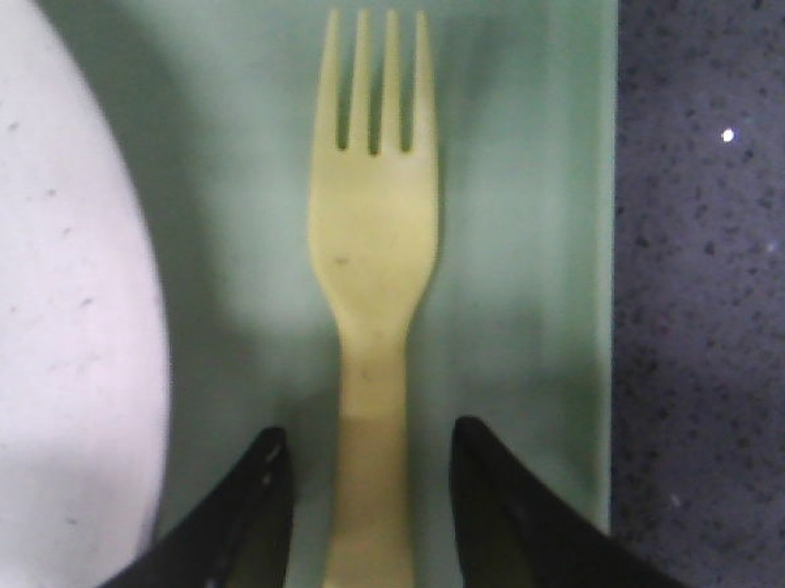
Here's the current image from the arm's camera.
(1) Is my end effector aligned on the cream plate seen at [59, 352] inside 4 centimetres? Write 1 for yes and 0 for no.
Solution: 0
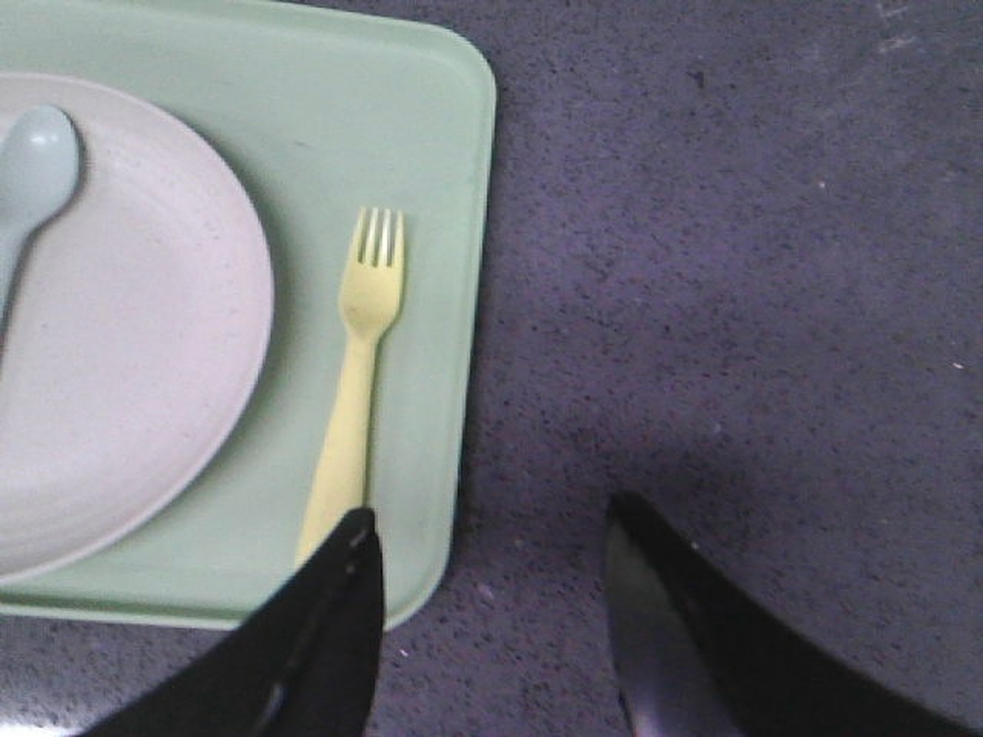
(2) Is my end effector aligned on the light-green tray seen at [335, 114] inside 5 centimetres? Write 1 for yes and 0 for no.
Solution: 0
